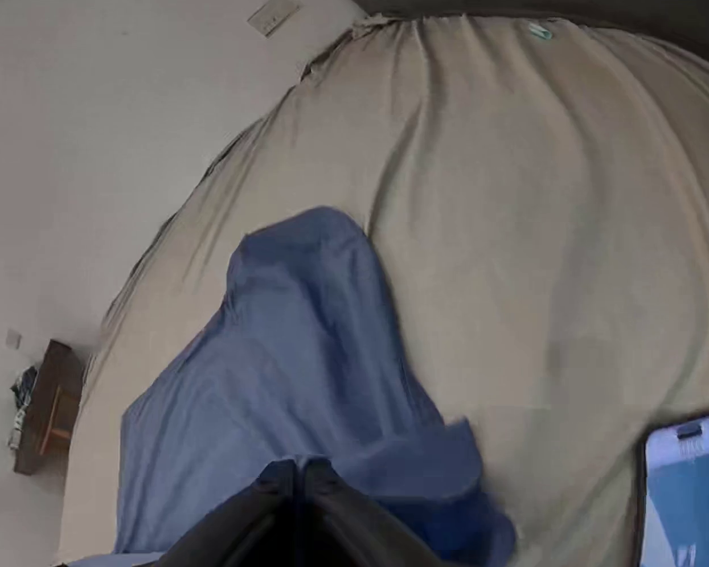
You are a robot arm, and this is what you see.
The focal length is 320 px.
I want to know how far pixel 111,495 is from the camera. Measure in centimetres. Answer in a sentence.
The camera sees pixel 111,495 at a depth of 45.8cm.
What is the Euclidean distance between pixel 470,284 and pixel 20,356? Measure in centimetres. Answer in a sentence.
The Euclidean distance from pixel 470,284 to pixel 20,356 measures 244.3cm.
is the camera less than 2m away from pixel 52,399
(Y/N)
Y
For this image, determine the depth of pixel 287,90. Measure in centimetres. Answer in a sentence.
The camera sees pixel 287,90 at a depth of 109.7cm.
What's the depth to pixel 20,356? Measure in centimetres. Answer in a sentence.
Measured from the camera, pixel 20,356 is 125.1cm away.
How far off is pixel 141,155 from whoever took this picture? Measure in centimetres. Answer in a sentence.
From the lens, pixel 141,155 is about 103.1cm away.
